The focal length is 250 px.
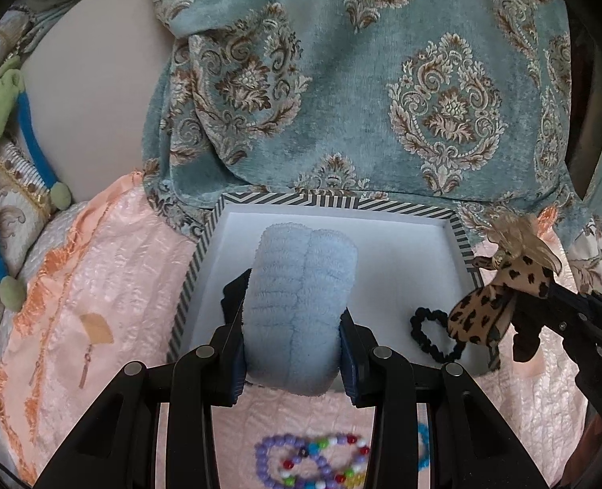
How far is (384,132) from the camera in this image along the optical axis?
0.30 meters

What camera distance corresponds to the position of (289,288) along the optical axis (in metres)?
0.10

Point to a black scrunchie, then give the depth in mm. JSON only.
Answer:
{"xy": [435, 335], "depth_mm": 225}

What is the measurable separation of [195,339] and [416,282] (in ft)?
0.84

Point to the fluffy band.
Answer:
[301,307]

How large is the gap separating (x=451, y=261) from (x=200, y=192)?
368 millimetres

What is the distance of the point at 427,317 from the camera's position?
23.3 cm

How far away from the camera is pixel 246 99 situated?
0.30 meters

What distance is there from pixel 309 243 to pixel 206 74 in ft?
0.88

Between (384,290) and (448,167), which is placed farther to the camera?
(448,167)

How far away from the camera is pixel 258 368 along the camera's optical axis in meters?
0.09

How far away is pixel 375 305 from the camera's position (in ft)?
0.83

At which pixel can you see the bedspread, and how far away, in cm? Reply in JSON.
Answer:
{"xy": [108, 291], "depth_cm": 24.8}

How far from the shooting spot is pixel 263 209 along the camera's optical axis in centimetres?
32.6

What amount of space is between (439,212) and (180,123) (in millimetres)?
376

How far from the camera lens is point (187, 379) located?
6.0 centimetres

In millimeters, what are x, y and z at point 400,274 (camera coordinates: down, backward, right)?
(36, -276, 119)

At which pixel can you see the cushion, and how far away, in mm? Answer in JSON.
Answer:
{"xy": [375, 88], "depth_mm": 273}

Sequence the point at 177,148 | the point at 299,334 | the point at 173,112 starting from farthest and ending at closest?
the point at 177,148, the point at 173,112, the point at 299,334

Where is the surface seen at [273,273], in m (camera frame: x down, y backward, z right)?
(0.012, -0.102, -0.012)

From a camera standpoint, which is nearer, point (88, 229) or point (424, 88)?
point (424, 88)

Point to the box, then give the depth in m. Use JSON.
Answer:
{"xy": [335, 201], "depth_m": 0.313}
